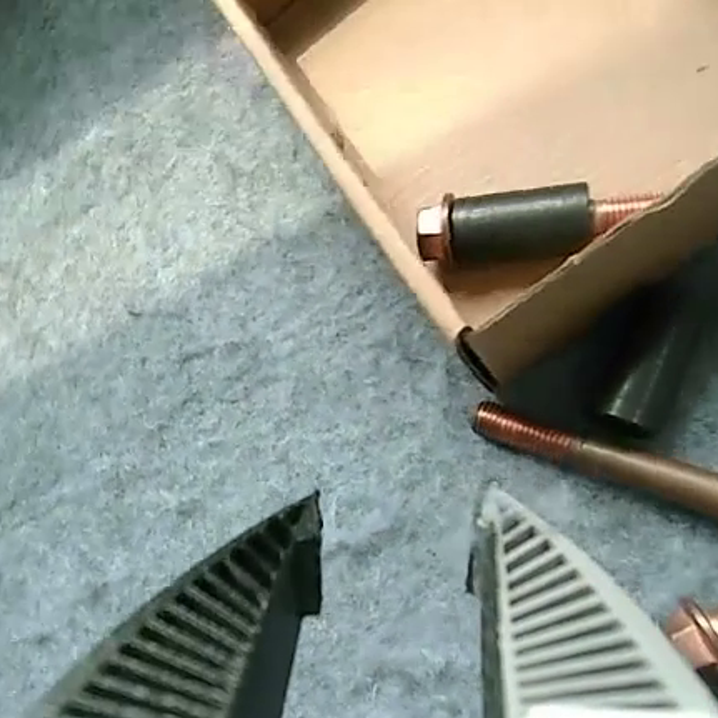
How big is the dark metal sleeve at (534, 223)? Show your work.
Actual size ≈ 3.5 cm
Edge pixels: (450, 234), (592, 216)
Size in pixels = √((592 - 450)² + (234 - 216)²) = 143 px
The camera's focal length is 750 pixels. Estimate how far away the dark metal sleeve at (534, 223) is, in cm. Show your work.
Depth = focal length · actual size / size in pixels = 750 · 3.5 / 143 = 18.4 cm
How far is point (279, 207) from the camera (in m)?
0.238
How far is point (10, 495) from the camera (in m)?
0.252
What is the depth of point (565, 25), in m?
0.213
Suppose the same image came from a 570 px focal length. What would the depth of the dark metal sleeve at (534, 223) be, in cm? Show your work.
Depth = focal length · actual size / size in pixels = 570 · 3.5 / 143 = 14.0 cm
